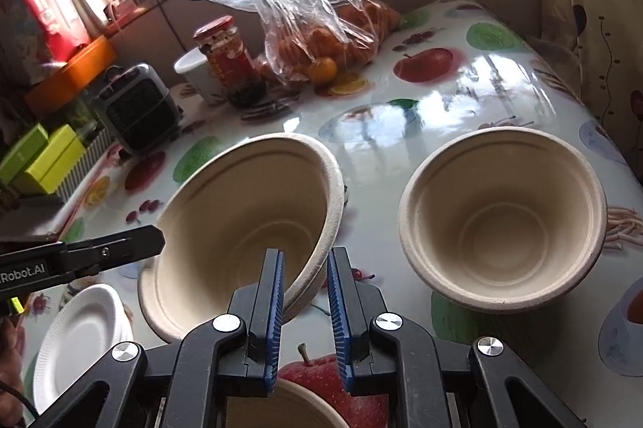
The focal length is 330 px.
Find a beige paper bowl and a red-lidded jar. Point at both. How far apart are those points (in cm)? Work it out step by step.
Beige paper bowl: at (504, 213), depth ≈ 20.3 cm
Red-lidded jar: at (219, 40), depth ≈ 42.9 cm
Gap in the image plane ≈ 33.4 cm
Depth gap = 42.9 - 20.3 = 22.6 cm
Total distance = √(gap in the image plane² + depth gap²) = √(33.4² + 22.6²) = 40.3 cm
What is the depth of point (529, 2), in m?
0.493
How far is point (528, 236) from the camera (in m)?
0.183
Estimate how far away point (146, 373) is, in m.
0.062
